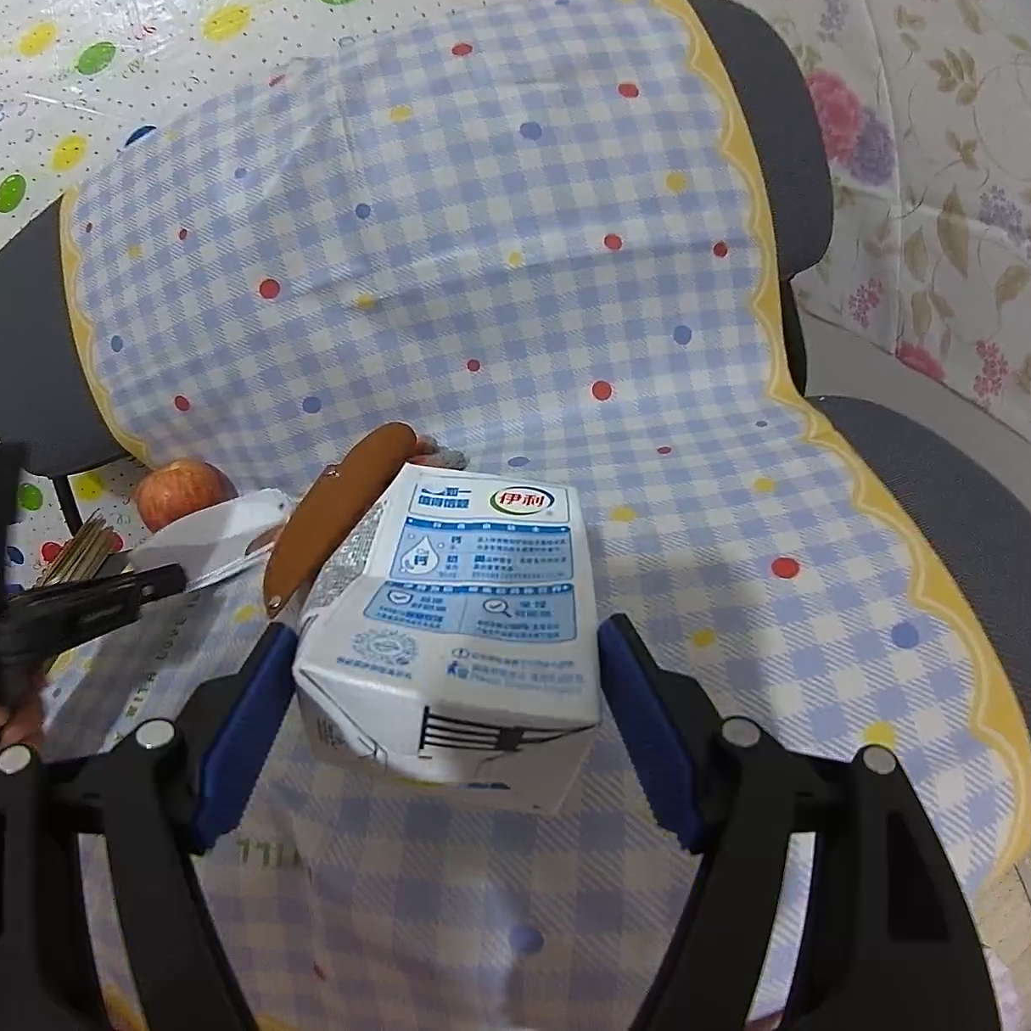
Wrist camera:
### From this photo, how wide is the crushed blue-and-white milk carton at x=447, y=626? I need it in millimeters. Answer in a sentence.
The crushed blue-and-white milk carton at x=447, y=626 is approximately 68 mm in width.

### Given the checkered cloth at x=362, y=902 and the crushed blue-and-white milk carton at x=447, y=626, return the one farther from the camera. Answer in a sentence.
Of the checkered cloth at x=362, y=902 and the crushed blue-and-white milk carton at x=447, y=626, the more distant from the viewpoint is the checkered cloth.

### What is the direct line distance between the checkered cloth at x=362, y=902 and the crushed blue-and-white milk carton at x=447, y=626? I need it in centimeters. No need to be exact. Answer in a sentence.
distance from the checkered cloth at x=362, y=902 to the crushed blue-and-white milk carton at x=447, y=626 is roughly 12 cm

